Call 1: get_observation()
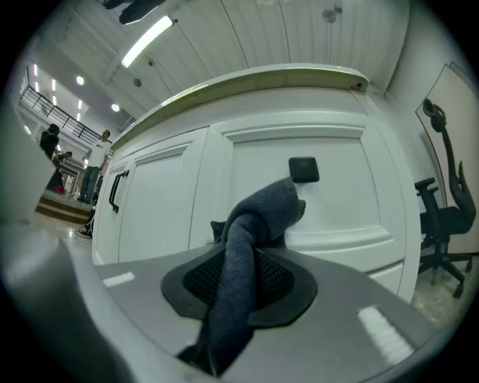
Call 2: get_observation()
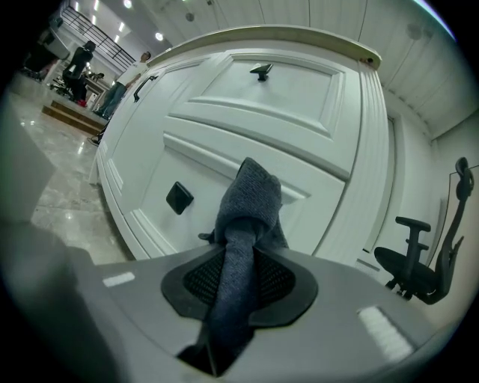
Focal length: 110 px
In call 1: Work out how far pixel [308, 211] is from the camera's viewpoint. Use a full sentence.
The camera is separated from pixel [308, 211] by 10.6 cm.

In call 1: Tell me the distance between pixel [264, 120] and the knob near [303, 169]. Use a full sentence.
The Euclidean distance from pixel [264, 120] to the knob near [303, 169] measures 9.9 cm.

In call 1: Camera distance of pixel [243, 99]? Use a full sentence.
Pixel [243, 99] sits 18.5 cm from the camera.

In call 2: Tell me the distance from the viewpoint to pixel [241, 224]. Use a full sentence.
Measured from the camera, pixel [241, 224] is 9.6 cm away.

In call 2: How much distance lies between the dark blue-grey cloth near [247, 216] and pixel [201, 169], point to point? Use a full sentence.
From the dark blue-grey cloth near [247, 216] to pixel [201, 169] it is 7.5 cm.

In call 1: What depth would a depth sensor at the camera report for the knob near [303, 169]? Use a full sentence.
The knob near [303, 169] is at a depth of 10.4 cm.

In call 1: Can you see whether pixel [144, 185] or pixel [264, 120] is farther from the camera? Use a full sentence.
Between pixel [144, 185] and pixel [264, 120], the greater distance from the camera belongs to pixel [144, 185].

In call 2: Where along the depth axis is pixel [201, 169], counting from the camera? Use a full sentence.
Pixel [201, 169] is at a depth of 12.4 cm.

